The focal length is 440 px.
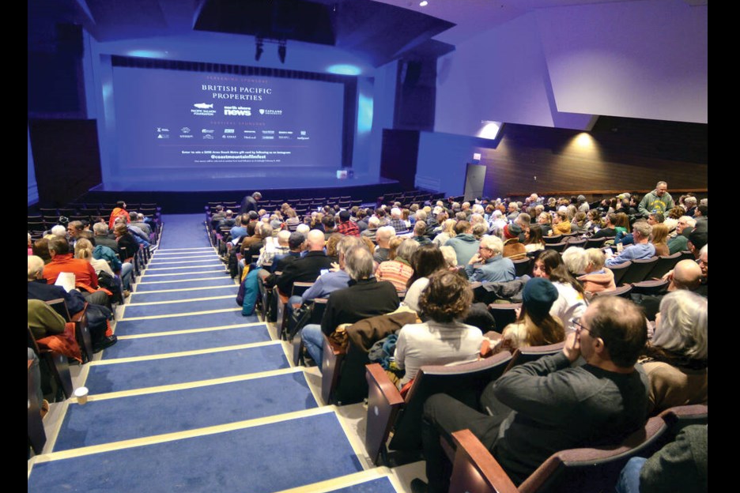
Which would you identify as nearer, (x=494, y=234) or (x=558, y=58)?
(x=494, y=234)

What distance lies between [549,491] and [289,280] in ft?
9.79

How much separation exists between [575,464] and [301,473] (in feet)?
4.62

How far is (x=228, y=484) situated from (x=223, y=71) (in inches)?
631

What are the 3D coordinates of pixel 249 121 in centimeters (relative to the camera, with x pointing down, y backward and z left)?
(-466, -1637, 449)

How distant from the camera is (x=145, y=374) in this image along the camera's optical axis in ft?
10.9

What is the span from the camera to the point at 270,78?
53.7 ft

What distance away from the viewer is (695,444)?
4.12 feet

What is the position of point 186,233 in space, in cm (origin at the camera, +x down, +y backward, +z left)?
(-35, -1164, 487)

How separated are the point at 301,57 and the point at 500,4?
7.40 meters

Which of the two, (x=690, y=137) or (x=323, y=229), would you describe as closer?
(x=323, y=229)

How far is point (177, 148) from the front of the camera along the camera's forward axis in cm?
1571

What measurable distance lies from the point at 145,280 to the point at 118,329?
2.26 meters

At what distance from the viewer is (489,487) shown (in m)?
1.55

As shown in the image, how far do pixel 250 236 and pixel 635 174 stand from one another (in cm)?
973

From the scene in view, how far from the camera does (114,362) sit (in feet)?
11.5

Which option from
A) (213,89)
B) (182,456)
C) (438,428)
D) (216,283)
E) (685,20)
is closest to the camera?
(438,428)

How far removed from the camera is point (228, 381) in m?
3.17

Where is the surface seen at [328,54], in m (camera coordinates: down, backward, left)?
(-6.89, -15.76, 1.49)

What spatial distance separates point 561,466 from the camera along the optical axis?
137 cm

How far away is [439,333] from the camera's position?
2154 millimetres

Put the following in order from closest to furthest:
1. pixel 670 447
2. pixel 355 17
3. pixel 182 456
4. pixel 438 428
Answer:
pixel 670 447 < pixel 438 428 < pixel 182 456 < pixel 355 17

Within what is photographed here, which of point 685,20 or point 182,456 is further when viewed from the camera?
point 685,20
